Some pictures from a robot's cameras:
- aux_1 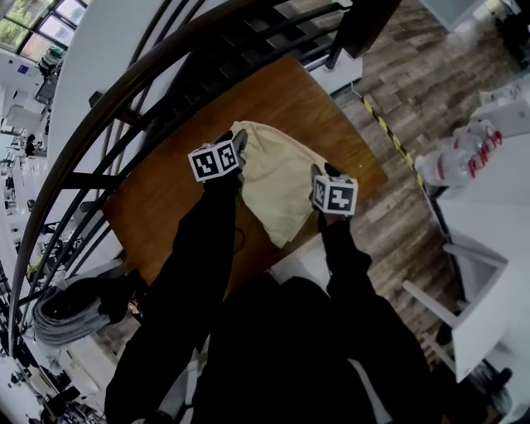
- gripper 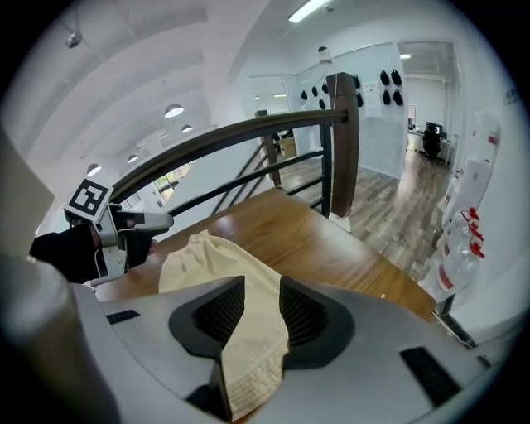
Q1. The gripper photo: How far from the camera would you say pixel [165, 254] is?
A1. 0.339 meters

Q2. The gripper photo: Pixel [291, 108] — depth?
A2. 2.552 meters

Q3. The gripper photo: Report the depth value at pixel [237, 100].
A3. 2.110 meters

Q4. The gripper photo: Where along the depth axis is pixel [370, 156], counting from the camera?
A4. 1.849 meters

